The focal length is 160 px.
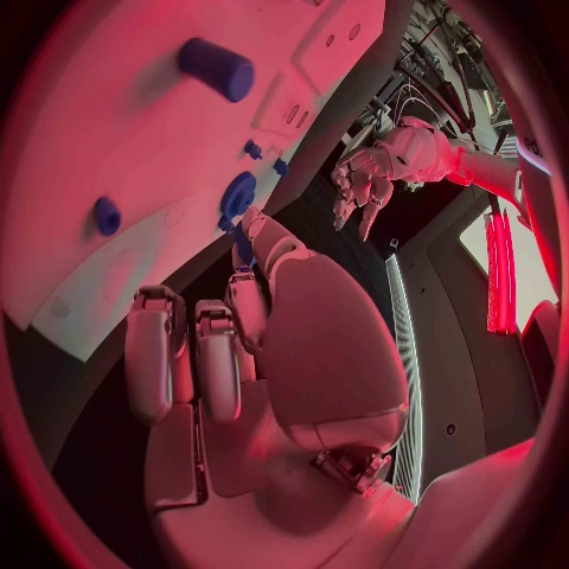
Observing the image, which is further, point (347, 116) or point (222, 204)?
point (347, 116)

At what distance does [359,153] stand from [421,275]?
2.48 m

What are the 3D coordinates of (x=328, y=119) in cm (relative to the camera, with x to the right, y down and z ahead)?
(10.6, -28.8, 26.8)

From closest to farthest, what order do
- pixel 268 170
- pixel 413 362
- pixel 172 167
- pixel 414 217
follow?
pixel 172 167 < pixel 268 170 < pixel 413 362 < pixel 414 217

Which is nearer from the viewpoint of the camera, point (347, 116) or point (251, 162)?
point (251, 162)

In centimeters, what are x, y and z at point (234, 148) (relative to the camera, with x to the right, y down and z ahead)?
(-4.6, -11.0, 13.6)

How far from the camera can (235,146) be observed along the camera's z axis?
0.442 ft

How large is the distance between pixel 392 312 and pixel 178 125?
2.49 m

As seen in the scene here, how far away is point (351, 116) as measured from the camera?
378 mm

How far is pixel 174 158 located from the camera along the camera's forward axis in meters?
0.08

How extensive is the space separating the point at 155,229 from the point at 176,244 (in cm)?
4.7

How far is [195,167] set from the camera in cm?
10.7

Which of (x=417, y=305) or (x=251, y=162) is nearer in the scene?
(x=251, y=162)

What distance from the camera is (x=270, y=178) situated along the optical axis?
27.7 cm

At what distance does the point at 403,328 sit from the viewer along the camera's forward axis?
1.60 meters

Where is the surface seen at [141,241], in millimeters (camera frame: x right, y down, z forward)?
(-120, -30, 106)

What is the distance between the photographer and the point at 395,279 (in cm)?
217.9

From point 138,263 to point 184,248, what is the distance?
2.81 inches

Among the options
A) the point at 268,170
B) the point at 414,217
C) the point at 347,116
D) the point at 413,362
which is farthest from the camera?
the point at 414,217

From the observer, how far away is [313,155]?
402 millimetres

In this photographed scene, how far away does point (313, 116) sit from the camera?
20.0cm

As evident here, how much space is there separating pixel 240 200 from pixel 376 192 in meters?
0.20

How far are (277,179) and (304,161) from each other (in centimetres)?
12.5
